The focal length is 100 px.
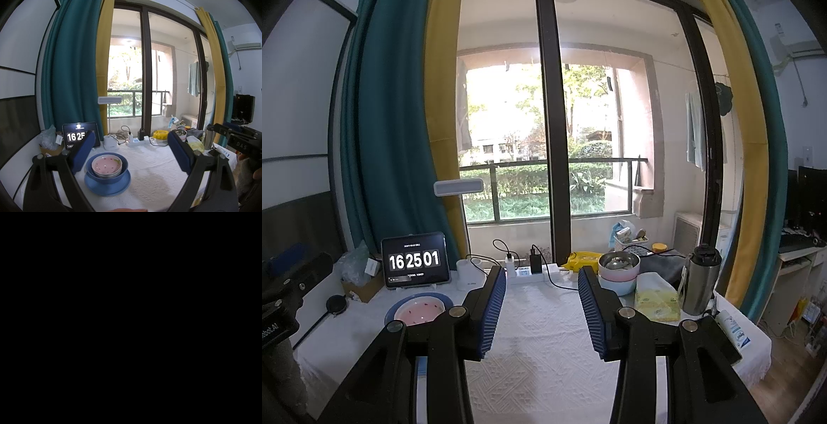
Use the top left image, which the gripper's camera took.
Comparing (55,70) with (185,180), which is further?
(55,70)

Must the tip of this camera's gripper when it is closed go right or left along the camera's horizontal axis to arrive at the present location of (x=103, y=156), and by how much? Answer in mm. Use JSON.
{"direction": "left", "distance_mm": 117}

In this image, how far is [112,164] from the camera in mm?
376

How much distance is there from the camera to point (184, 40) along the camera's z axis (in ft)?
3.715

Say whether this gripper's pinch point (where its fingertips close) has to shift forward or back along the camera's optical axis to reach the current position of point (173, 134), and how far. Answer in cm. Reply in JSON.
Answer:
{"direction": "back", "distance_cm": 3.2}

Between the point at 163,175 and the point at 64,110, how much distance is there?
710 mm

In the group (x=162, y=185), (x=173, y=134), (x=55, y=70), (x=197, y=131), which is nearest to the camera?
(x=173, y=134)

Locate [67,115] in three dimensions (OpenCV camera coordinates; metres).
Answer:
(-0.428, 0.066, 0.592)

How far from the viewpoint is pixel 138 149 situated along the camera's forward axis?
0.622 metres

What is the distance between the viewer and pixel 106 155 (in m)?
0.393

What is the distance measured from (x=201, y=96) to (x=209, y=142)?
0.797 metres

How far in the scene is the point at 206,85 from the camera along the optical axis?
3.340 feet

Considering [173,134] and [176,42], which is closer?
[173,134]

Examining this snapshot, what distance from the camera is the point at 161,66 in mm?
1257

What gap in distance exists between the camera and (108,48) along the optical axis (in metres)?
0.593

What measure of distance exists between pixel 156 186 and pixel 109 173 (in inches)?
8.15

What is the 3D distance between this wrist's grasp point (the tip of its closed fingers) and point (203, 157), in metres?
0.096

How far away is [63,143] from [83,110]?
266 mm

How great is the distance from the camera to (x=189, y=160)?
6.2cm

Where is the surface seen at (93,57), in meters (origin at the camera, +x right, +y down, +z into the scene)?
(-0.221, -0.292, 0.534)

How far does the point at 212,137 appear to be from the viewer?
0.465m

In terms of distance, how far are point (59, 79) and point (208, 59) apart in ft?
8.574

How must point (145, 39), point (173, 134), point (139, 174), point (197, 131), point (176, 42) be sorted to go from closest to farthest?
point (173, 134) < point (139, 174) < point (197, 131) < point (145, 39) < point (176, 42)

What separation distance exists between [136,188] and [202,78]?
1.343m

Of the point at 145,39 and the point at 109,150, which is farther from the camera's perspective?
the point at 145,39

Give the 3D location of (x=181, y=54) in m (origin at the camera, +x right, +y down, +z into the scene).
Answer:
(0.804, -0.814, 1.297)

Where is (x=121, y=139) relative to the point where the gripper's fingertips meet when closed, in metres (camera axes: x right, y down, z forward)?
(-0.069, 0.240, 0.631)
